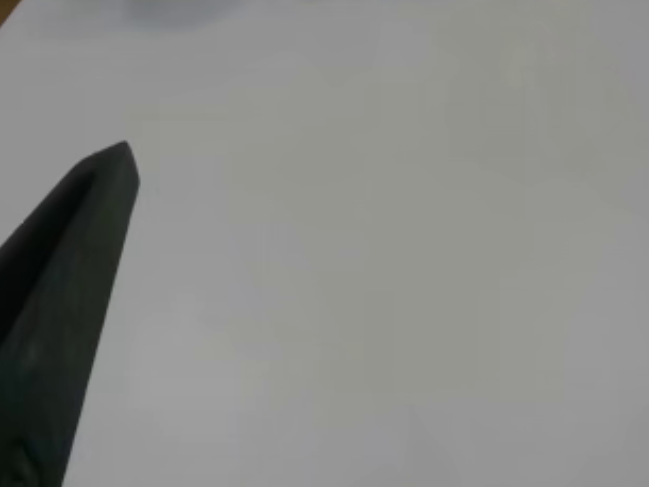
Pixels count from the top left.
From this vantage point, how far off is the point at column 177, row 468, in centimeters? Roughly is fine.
About 24 cm.
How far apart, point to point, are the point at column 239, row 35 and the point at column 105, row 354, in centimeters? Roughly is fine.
It comes to 25 cm.
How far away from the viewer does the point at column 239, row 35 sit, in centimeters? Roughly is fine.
The camera is 45 cm from the point at column 239, row 35.
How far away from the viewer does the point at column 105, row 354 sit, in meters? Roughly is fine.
About 0.28 m from the camera.
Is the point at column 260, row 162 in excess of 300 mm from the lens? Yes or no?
yes
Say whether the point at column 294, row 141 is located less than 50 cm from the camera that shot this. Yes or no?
yes
